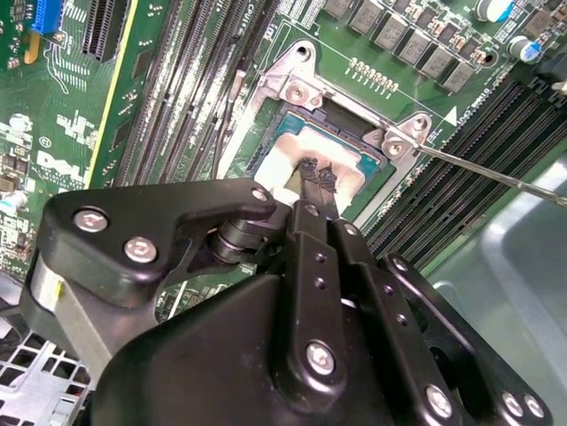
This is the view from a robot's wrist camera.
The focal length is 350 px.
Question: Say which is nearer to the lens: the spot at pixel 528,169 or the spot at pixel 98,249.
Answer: The spot at pixel 98,249

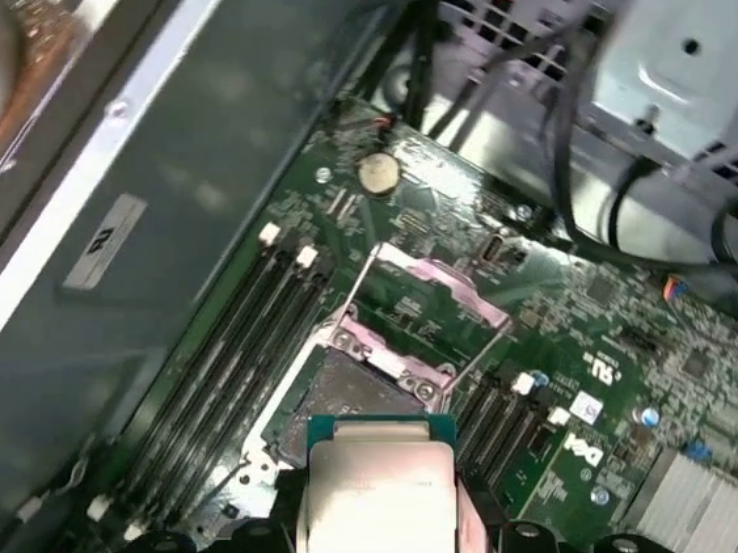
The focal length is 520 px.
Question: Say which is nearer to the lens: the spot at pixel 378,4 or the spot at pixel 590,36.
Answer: The spot at pixel 590,36

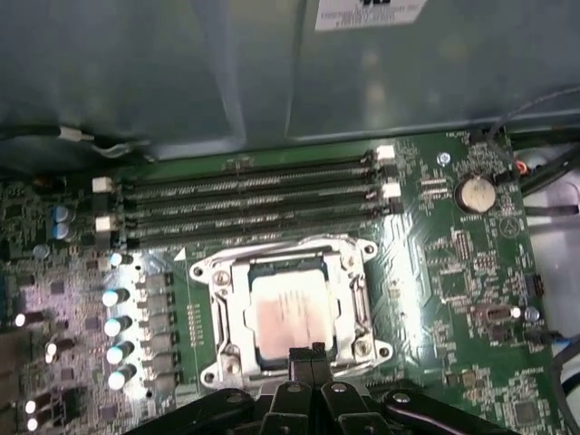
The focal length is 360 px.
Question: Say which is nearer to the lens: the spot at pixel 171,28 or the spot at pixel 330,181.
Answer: The spot at pixel 171,28

